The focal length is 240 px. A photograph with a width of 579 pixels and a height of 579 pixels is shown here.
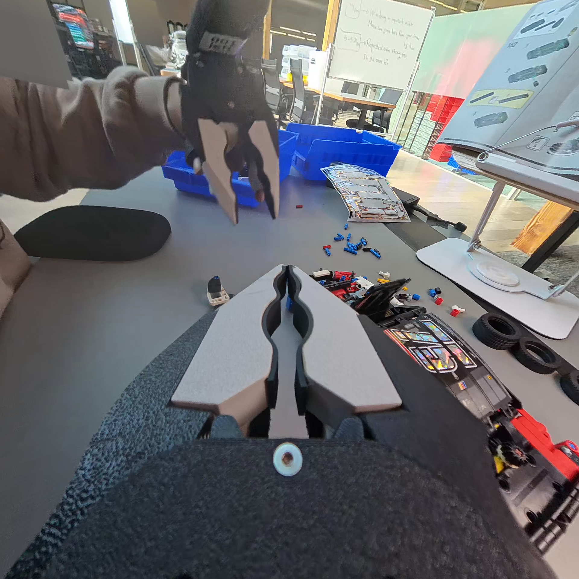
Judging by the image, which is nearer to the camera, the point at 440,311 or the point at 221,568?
the point at 221,568

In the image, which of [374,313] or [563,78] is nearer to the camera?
[374,313]

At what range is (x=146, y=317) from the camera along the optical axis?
269 mm

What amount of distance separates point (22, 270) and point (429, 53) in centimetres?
597.1

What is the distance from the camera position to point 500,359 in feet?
0.935

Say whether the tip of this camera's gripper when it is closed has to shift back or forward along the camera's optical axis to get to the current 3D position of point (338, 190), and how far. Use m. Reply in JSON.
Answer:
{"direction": "forward", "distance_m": 0.391}

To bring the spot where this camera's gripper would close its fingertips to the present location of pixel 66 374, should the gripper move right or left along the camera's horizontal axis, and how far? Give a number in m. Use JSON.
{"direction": "left", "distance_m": 0.197}

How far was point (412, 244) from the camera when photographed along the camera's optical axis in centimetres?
47.5

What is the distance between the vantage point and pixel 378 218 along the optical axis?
20.85 inches

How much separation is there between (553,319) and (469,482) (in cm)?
45.1

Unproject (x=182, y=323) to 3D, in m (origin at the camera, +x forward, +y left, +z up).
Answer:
(0.270, 0.119, -0.038)

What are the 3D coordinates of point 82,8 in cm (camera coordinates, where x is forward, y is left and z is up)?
(408.7, 347.8, 472.0)

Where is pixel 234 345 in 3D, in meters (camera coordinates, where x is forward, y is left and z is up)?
(0.081, 0.018, -0.019)

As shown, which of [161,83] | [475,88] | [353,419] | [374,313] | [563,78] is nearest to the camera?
[353,419]

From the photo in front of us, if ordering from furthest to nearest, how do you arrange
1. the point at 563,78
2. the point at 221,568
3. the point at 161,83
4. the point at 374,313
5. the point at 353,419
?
the point at 563,78
the point at 161,83
the point at 374,313
the point at 353,419
the point at 221,568

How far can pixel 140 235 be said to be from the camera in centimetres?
35.5

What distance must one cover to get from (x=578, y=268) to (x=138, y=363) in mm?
3038

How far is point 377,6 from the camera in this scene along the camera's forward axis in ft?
7.203

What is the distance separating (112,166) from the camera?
1.124ft

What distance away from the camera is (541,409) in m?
0.242

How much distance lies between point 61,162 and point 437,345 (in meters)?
0.501

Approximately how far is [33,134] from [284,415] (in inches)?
17.73

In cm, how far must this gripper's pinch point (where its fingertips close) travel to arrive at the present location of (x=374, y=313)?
13.4

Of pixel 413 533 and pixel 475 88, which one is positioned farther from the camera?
pixel 475 88

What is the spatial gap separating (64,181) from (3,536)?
0.401m

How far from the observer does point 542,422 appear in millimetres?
233

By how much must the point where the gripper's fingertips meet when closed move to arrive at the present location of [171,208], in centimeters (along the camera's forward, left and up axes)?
(31.3, 22.6, 14.1)
